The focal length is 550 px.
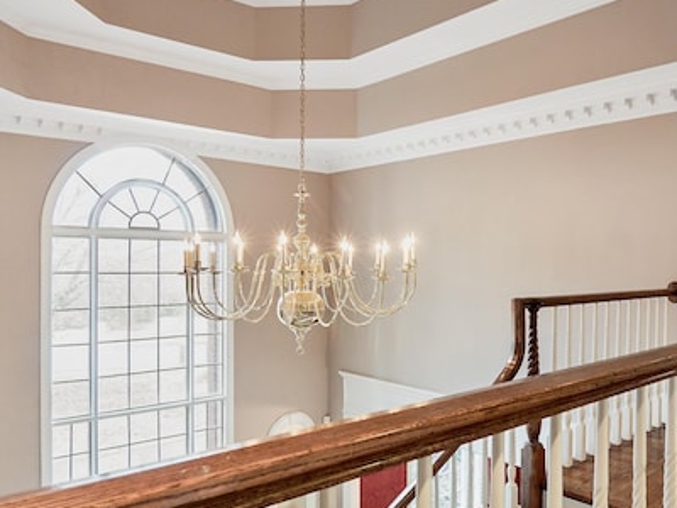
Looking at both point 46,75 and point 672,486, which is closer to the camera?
point 672,486

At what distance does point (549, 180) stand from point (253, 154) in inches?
118

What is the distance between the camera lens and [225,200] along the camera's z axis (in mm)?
5726

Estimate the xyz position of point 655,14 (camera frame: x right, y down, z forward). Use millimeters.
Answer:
(2009, -1511, 3389)

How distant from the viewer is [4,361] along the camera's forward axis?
462cm

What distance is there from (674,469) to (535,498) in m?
1.81

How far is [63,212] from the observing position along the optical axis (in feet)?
16.4

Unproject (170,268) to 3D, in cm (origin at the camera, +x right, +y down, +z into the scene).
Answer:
(-164, 15, 560)

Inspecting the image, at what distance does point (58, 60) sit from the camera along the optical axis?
432cm

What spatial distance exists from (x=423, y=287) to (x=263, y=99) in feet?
7.72

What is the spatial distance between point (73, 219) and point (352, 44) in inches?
113

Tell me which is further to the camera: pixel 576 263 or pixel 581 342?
pixel 576 263

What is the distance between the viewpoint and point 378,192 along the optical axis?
19.3 feet

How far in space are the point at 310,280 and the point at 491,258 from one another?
228cm

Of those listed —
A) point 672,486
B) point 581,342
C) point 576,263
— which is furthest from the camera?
point 576,263

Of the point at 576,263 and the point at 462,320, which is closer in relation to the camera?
the point at 576,263

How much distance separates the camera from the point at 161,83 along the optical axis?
15.6 feet

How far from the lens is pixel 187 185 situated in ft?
18.6

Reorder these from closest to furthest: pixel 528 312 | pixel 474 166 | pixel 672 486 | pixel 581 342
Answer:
pixel 672 486
pixel 528 312
pixel 581 342
pixel 474 166

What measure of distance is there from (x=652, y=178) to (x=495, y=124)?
55.0 inches

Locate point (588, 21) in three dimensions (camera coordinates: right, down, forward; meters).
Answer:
(1.73, -1.61, 3.74)

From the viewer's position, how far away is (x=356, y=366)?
20.1 ft

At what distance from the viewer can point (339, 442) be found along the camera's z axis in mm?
634
